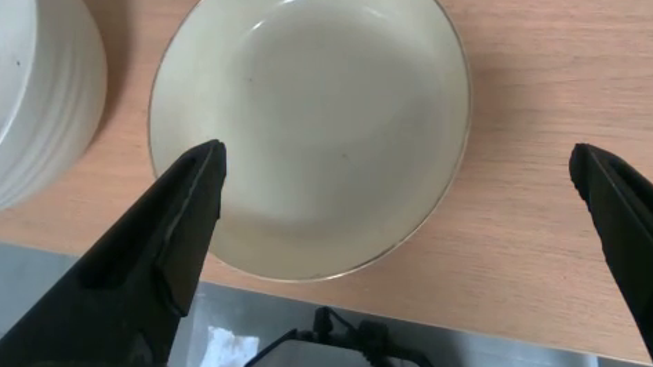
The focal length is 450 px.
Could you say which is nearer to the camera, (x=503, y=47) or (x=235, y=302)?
(x=503, y=47)

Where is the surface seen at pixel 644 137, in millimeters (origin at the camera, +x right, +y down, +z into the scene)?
(152, -22, 204)

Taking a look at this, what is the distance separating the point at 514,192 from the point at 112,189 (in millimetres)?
227

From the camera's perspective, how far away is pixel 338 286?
9.45 inches

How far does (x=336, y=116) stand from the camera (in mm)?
247

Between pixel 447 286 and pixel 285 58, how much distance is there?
0.152 metres

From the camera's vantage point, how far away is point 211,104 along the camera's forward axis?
25.7 centimetres

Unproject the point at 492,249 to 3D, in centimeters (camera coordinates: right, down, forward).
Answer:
(8.0, 3.2, 21.6)

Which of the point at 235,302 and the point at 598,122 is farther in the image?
the point at 235,302

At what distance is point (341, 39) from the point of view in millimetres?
251

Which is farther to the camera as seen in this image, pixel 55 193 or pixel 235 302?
pixel 235 302

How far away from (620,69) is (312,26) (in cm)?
16.3

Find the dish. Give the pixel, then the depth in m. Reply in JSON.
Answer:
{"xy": [308, 112], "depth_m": 0.251}

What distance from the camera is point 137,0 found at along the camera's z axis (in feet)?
0.975

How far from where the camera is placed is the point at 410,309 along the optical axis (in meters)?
0.228

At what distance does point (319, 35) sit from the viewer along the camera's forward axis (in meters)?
0.255

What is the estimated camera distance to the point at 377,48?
0.805ft
